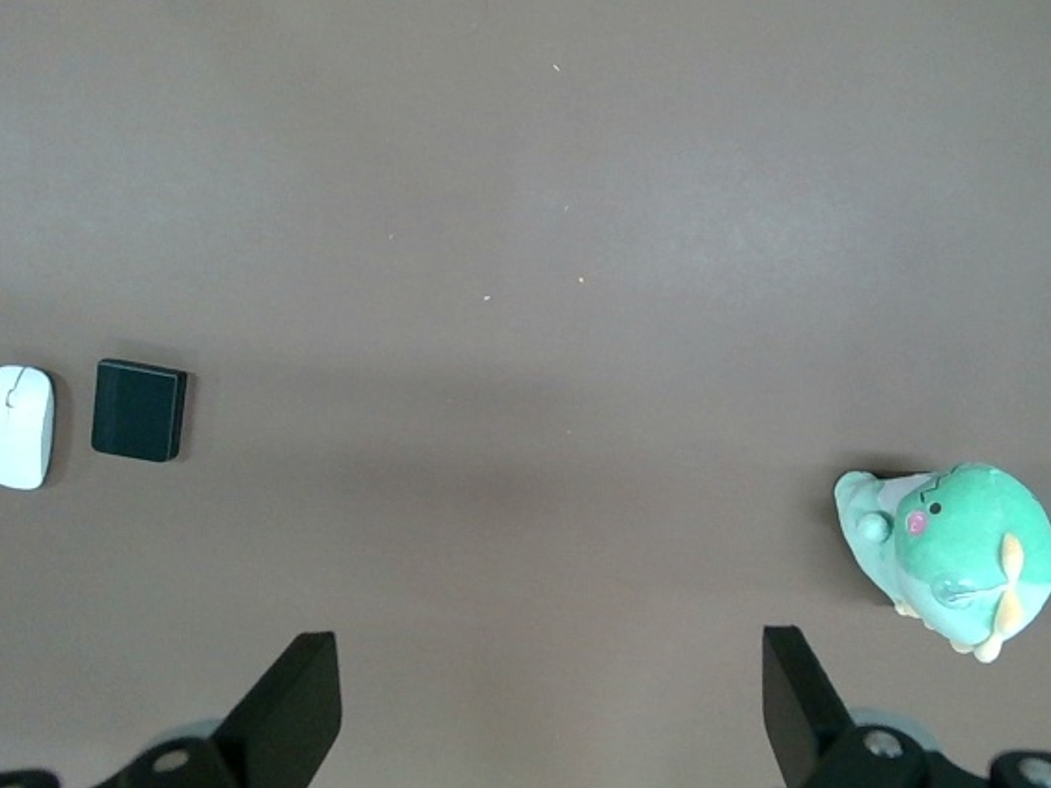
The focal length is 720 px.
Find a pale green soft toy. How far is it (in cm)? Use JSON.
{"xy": [956, 544], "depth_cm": 47.5}
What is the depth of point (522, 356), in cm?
63.5
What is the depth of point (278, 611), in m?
0.671
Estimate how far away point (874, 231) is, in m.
0.614
